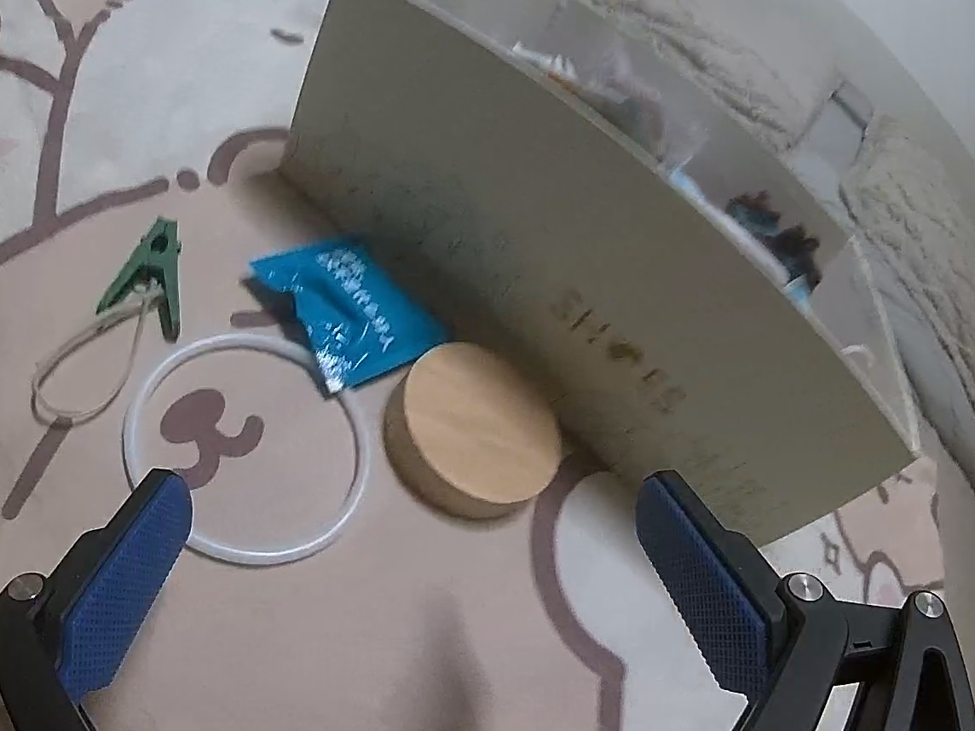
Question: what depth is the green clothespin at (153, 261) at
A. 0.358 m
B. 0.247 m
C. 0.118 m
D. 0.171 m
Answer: D

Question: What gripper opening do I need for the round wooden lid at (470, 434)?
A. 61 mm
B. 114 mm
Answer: A

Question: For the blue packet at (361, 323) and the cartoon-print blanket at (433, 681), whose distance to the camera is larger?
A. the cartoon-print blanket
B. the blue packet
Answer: B

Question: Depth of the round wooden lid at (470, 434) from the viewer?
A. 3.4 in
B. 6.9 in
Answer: B

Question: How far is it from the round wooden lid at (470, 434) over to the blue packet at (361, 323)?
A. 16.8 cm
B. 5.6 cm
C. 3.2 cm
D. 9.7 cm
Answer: B

